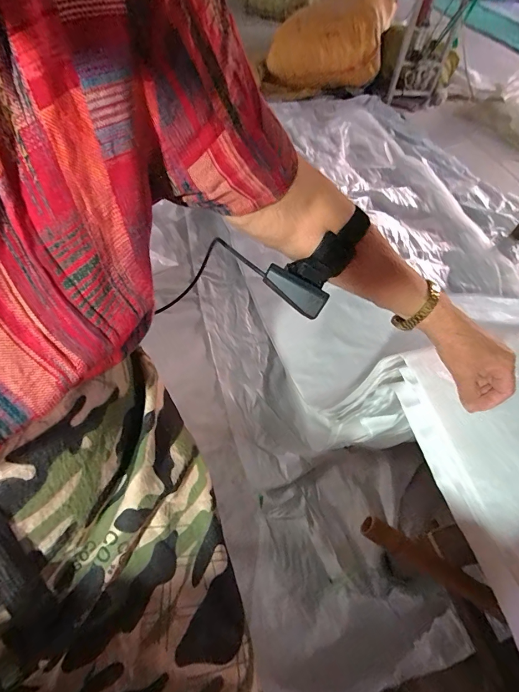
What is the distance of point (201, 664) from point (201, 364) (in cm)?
73.5

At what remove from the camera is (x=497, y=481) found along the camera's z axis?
1.315 ft

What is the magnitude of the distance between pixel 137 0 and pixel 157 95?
0.129ft

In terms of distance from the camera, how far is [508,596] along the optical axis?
37.5 centimetres

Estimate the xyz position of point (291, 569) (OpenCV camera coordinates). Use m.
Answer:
(0.062, 0.429, 0.699)

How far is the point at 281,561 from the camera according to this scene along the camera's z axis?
70.4 centimetres

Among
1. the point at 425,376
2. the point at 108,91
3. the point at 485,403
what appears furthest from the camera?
the point at 425,376

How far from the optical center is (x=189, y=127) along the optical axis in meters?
0.219

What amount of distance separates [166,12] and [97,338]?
0.543 ft

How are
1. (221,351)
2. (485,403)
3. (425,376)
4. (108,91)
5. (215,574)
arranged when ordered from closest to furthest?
1. (108,91)
2. (215,574)
3. (485,403)
4. (425,376)
5. (221,351)

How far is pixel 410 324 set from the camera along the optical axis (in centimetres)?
39.6

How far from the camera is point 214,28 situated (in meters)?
0.195

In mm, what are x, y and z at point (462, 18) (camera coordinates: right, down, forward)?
(1002, -1621, 1800)

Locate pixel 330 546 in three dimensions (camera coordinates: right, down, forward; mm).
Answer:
(139, 394, 715)

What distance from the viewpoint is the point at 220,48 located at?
0.665 feet

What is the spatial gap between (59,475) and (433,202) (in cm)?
167.1

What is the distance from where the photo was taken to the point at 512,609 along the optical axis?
0.372 m

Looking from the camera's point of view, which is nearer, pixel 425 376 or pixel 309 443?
pixel 425 376

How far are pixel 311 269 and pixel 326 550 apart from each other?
59.9cm

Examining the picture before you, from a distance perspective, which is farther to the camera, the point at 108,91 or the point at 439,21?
the point at 439,21

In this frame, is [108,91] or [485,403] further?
[485,403]

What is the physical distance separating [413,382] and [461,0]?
7.451ft

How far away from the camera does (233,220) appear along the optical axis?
1.023 feet
